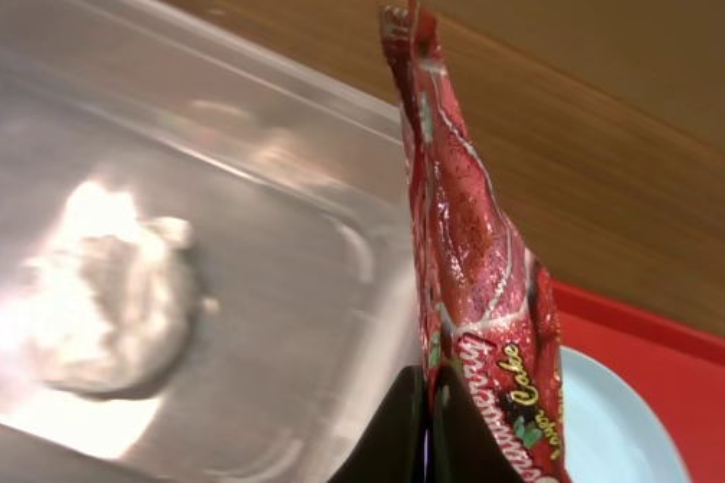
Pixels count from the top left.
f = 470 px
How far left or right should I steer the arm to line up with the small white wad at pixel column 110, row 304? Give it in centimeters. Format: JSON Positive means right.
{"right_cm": -16.4}
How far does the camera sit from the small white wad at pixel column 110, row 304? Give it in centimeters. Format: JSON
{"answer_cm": 23.5}
